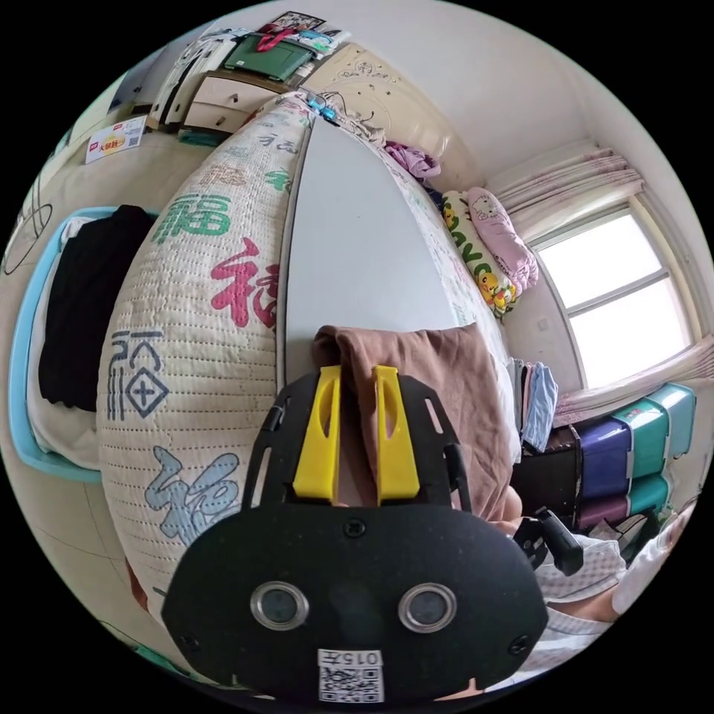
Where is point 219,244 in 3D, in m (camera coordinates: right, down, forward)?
(-0.159, -0.133, 0.181)

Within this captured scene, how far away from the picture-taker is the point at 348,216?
356 millimetres

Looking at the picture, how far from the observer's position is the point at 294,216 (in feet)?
0.84

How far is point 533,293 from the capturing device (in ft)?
4.71

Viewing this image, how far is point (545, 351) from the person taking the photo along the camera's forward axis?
4.510 feet

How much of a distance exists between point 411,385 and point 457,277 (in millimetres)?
941

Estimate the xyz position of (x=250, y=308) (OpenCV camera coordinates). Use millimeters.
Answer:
(-111, -55, 190)

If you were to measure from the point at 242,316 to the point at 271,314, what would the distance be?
0.104ft

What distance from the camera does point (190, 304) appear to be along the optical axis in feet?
0.49

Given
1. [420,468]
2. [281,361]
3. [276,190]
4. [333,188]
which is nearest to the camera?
[420,468]

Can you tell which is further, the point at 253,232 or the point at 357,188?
the point at 357,188

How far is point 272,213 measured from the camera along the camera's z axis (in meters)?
0.25

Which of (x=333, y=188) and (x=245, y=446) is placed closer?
(x=245, y=446)

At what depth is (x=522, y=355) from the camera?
4.993 feet

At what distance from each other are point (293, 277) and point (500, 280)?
147.4 cm

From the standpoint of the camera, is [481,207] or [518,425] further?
[481,207]

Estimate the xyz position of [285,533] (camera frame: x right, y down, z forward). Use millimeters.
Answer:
(-20, 46, 42)

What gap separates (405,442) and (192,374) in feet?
0.55

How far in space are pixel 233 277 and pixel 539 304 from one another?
2.17m

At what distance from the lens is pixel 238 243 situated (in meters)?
0.20

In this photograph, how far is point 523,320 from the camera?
1.52 metres

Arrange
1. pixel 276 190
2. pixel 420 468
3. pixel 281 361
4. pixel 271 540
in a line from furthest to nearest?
pixel 276 190 > pixel 281 361 > pixel 420 468 > pixel 271 540

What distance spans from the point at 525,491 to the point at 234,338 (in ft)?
4.97
